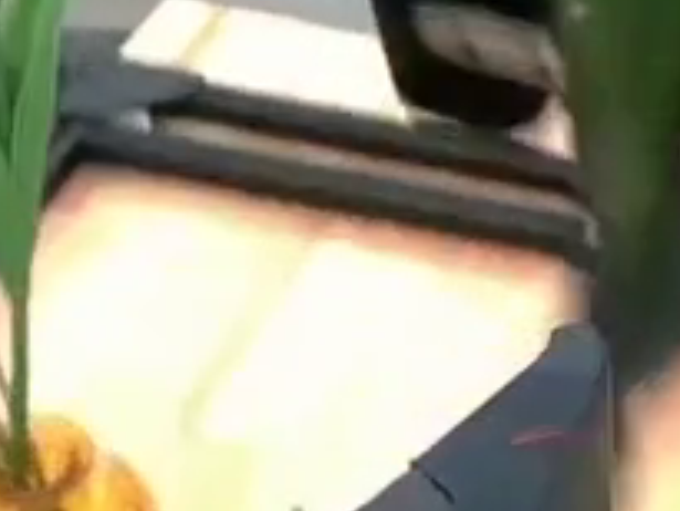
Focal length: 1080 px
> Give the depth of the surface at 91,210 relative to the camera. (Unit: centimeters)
62.4 cm
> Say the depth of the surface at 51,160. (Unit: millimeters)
628 mm
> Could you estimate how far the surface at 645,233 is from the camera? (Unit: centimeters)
18.3 cm
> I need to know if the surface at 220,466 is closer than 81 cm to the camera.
Yes
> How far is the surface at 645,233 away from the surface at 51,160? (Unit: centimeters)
49.0 cm
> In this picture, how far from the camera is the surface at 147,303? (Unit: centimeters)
57.4 cm
